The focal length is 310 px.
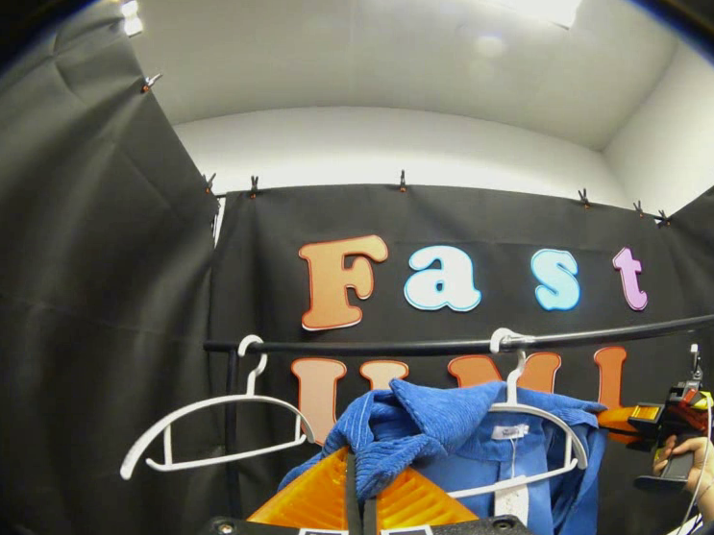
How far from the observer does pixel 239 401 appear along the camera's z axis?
1.059ft

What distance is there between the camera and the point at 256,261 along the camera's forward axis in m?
1.008

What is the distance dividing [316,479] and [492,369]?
31.01 inches

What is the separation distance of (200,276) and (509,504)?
1.001 m

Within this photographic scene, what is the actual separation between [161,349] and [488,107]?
2.513m

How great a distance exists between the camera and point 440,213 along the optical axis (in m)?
1.011

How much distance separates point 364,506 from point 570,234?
1128 mm

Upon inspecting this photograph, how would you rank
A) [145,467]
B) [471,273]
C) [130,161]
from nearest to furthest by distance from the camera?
[145,467] < [130,161] < [471,273]

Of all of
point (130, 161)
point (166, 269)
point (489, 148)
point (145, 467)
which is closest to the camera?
point (145, 467)

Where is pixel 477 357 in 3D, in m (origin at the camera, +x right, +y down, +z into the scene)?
(0.332, 0.275, 0.763)

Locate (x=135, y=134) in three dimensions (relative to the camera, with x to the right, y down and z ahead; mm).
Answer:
(-523, -383, 528)

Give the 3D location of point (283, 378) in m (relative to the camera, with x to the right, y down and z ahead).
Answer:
(-0.217, 0.363, 0.819)

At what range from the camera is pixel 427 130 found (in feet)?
6.022

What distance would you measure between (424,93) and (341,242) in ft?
5.593

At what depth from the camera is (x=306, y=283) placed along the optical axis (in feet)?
3.061

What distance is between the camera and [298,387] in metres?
0.802

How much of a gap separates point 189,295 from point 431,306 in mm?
719

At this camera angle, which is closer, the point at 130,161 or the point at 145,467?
the point at 145,467

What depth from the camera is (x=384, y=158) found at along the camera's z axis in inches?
68.42

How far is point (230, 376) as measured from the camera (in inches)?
14.65

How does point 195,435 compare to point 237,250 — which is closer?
point 195,435

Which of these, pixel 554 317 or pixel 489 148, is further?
pixel 489 148

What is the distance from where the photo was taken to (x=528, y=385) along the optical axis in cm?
71.1
